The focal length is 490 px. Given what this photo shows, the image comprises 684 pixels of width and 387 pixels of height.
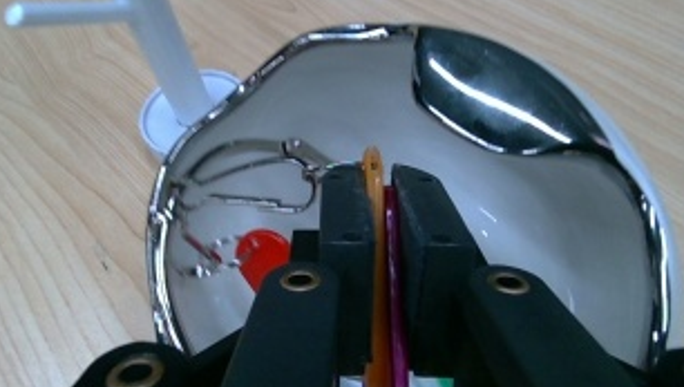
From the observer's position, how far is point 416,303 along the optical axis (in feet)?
0.260

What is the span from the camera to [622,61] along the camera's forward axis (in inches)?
10.10

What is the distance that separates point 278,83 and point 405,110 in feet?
0.138

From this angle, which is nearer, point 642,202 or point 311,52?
point 642,202

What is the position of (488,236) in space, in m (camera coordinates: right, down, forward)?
(0.051, 0.015, 0.169)

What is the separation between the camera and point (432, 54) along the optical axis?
10.8 centimetres

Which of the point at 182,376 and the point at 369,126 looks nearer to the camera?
the point at 182,376

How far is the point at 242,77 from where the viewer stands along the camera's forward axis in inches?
10.92

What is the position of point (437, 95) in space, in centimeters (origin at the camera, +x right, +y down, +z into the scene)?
(2.0, -2.1, 10.4)

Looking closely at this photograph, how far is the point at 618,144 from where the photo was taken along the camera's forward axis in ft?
0.328

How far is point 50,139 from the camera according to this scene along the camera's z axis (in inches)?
10.49

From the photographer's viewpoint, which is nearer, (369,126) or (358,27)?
(358,27)

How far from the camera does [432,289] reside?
0.078 meters

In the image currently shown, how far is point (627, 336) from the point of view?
0.096 meters

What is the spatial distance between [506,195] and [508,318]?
101mm

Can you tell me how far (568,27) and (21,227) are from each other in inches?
12.17

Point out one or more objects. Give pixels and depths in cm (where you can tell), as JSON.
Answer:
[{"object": "orange tag", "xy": [376, 258]}, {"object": "shiny metal bowl", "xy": [535, 146], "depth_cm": 9.7}, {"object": "magenta tag", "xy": [399, 359], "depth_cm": 8.5}]

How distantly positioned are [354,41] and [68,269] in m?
0.178
